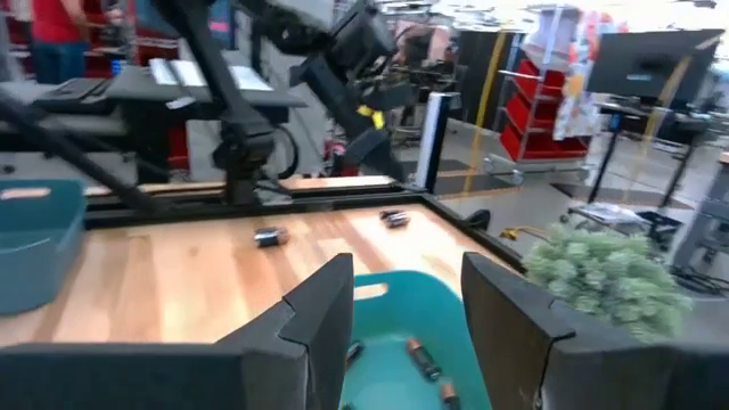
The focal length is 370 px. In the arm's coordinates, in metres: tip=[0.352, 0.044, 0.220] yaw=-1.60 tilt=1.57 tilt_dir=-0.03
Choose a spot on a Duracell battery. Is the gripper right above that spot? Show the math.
Duracell battery: pixel (424, 360)
Going straight down, the gripper lands: below the image
Error right in the image ≈ 0.060 m
Error up in the image ≈ 0.195 m
Image right, in the arm's axes = (cos(yaw), sin(yaw)) = (cos(-1.60), sin(-1.60)) = (-0.029, -1.000)
Image up, in the arm's axes = (-sin(yaw), cos(yaw)) = (1.000, -0.029)
Move = error right * image right + error up * image up = 0.060 * (-0.029, -1.000) + 0.195 * (1.000, -0.029) = (0.193, -0.066) m
Goal = tip + move = (0.352, 0.044) + (0.193, -0.066) = (0.545, -0.022) m
Distance to move = sqrt(0.193^2 + (-0.066)^2) = 0.204 m
Lined up (within 0.02 m)? 0.204 >= 0.02, so no
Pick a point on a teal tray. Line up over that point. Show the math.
Teal tray: pixel (416, 311)
Going straight down, the gripper lands: below the image
Error right in the image ≈ 0.053 m
Error up in the image ≈ 0.235 m
Image right, in the arm's axes = (cos(yaw), sin(yaw)) = (cos(-1.60), sin(-1.60)) = (-0.029, -1.000)
Image up, in the arm's axes = (-sin(yaw), cos(yaw)) = (1.000, -0.029)
Move = error right * image right + error up * image up = 0.053 * (-0.029, -1.000) + 0.235 * (1.000, -0.029) = (0.233, -0.060) m
Goal = tip + move = (0.352, 0.044) + (0.233, -0.060) = (0.585, -0.016) m
Distance to move = sqrt(0.233^2 + (-0.060)^2) = 0.241 m
Already lined up (within 0.02 m)? 0.241 >= 0.02, so no
